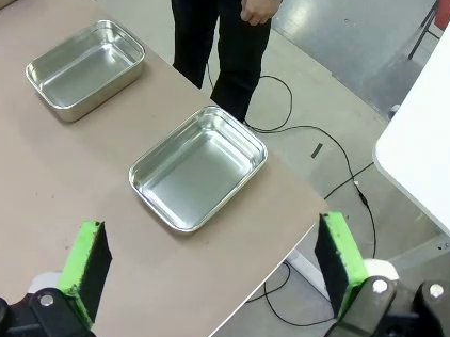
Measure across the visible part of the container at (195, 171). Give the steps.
Real size ≈ 18.3 cm
Opposite edges: (152, 209), (242, 125)
Size in the image = √((242 - 152)² + (209 - 125)²) = 123 px
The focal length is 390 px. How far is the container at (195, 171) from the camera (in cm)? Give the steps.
Depth = focal length · real size / size in the image = 390 · 18.3 / 123 = 58.0 cm
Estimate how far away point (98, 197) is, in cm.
55.5
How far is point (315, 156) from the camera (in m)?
1.64
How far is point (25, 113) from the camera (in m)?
0.62
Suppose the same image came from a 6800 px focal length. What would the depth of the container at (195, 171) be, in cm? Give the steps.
Depth = focal length · real size / size in the image = 6800 · 18.3 / 123 = 1011.7 cm
